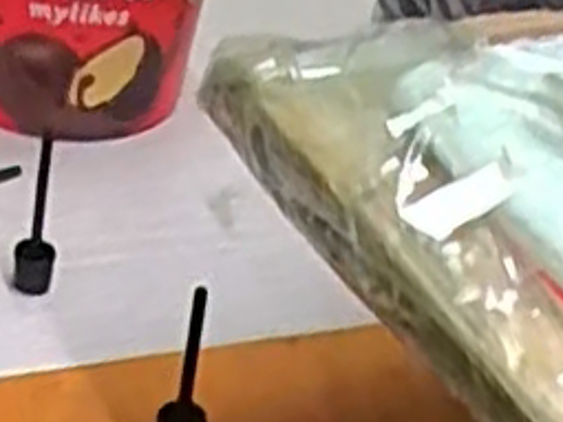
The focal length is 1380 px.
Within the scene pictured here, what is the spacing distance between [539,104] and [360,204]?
5.3cm

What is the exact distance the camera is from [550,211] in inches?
12.38

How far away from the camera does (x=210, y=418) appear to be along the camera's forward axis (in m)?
0.45

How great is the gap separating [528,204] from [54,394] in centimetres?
19.5

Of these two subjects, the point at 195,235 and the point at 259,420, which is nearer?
the point at 259,420

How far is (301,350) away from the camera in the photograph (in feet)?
1.61

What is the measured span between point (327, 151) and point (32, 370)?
16.9cm

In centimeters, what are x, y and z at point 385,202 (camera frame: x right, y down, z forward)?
(2.4, -0.2, 32.8)

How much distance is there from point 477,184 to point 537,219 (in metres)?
0.02

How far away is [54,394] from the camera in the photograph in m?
0.45

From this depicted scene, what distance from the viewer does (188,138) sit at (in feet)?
1.98

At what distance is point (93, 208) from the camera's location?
55.2cm

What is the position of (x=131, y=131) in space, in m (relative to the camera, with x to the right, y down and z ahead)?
(-0.066, -0.035, 0.602)

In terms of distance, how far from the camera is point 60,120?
1.891 feet

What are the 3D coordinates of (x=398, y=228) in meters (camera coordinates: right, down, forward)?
(0.026, 0.004, 0.321)

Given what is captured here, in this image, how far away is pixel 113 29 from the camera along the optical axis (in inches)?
21.74

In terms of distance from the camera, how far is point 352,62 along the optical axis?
14.91 inches

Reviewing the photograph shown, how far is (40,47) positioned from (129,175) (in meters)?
0.07

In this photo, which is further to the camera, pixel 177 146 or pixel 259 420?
pixel 177 146

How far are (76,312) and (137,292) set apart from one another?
26mm
